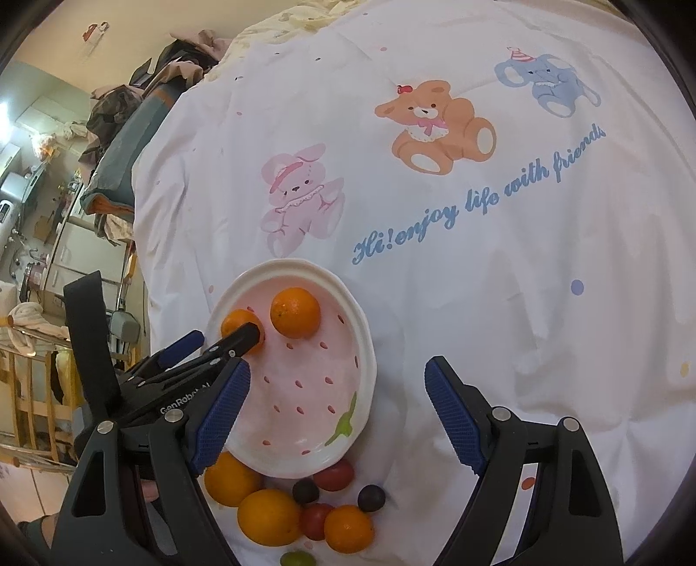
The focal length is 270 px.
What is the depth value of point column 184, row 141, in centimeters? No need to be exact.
Close to 46 cm.
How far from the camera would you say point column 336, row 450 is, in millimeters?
Somewhere near 174 mm.
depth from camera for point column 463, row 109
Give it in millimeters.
Somewhere near 201 mm.
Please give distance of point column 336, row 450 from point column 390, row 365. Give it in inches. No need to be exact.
It comes to 3 in.
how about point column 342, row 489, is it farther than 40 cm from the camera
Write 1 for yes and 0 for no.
0
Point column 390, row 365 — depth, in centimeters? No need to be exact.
Close to 19 cm.
